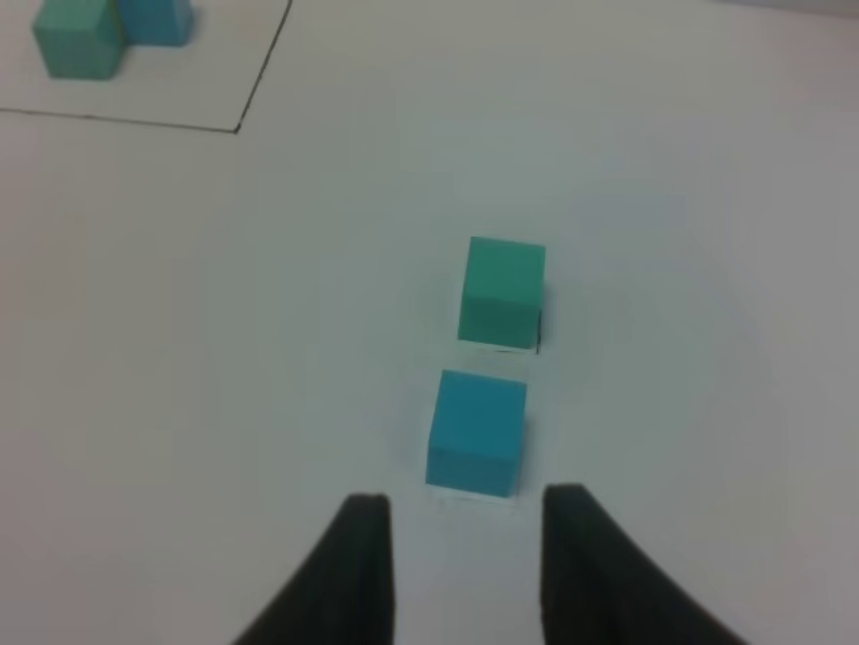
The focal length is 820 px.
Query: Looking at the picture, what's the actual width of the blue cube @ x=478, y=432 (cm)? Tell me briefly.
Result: The breadth of the blue cube @ x=478, y=432 is about 4.0 centimetres.
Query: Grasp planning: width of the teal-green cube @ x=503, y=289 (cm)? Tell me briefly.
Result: In reality, the teal-green cube @ x=503, y=289 is 4.0 centimetres wide.
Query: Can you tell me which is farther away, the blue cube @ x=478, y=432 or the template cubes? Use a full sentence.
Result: Comparing the blue cube @ x=478, y=432 with the template cubes, the object at greater depth is the template cubes.
